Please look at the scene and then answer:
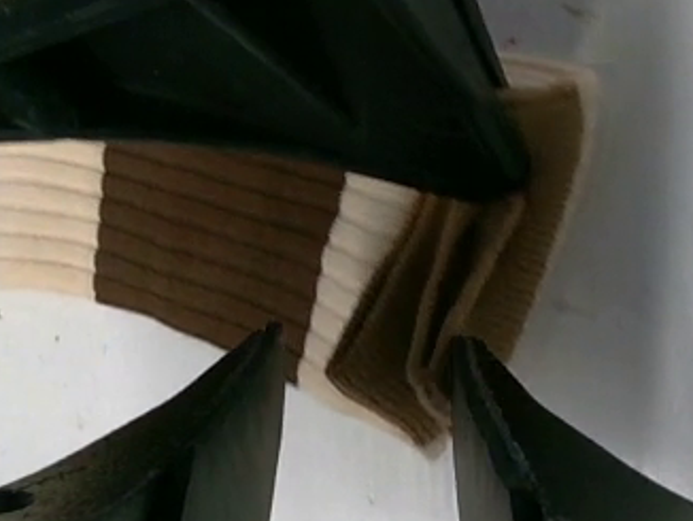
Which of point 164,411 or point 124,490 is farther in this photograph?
point 164,411

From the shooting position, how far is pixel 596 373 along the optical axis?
168 mm

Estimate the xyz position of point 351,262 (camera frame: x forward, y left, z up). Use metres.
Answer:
(0.186, -0.001, 0.000)

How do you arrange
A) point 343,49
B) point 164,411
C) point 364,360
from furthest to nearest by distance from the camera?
point 364,360
point 343,49
point 164,411

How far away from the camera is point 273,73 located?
5.18 inches

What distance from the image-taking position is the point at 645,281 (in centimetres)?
16.1

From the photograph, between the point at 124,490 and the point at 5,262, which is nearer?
the point at 124,490

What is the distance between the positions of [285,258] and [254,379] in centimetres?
7.9

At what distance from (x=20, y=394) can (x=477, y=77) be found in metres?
0.17

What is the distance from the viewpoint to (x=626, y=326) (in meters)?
0.16

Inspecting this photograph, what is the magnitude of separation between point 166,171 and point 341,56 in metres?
0.09

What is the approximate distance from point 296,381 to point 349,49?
0.10m

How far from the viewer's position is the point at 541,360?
0.567ft

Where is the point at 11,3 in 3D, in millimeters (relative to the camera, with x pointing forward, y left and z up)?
(102, 40, 31)

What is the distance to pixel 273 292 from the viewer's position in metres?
0.20

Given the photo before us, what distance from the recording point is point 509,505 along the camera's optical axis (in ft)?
0.25

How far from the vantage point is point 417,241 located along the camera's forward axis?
17.4 centimetres

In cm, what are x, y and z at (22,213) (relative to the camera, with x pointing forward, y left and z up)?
(23.4, 8.9, 1.3)

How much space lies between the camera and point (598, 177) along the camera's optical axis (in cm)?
16.2

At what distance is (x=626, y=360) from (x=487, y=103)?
61 millimetres

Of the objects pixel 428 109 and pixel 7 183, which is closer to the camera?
pixel 428 109

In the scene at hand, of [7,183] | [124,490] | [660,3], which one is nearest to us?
[124,490]

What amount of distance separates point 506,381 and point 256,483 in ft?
0.13
